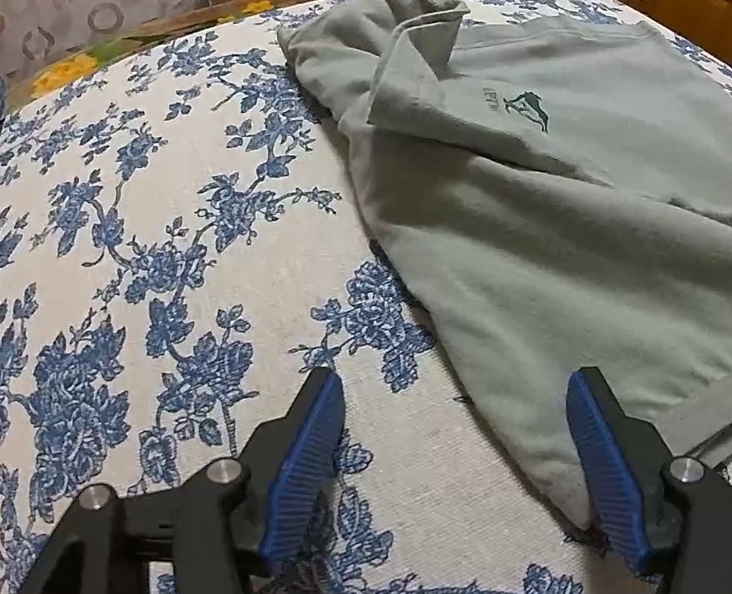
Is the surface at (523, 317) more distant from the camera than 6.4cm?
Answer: yes
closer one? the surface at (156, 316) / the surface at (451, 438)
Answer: the surface at (451, 438)
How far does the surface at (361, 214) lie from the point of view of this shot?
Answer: 17.2cm
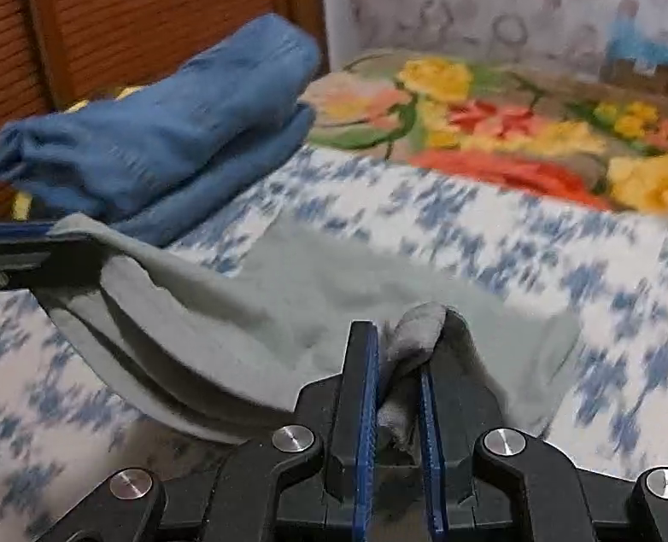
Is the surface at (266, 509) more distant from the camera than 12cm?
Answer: no
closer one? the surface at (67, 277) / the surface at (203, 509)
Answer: the surface at (203, 509)
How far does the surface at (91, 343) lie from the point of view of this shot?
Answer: 17.7cm
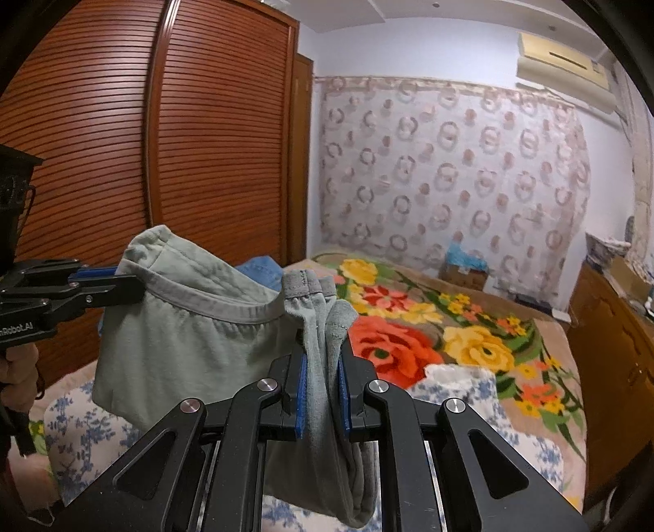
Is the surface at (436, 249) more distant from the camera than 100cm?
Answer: yes
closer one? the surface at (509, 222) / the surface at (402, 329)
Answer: the surface at (402, 329)
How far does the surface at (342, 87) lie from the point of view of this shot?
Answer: 173.2cm
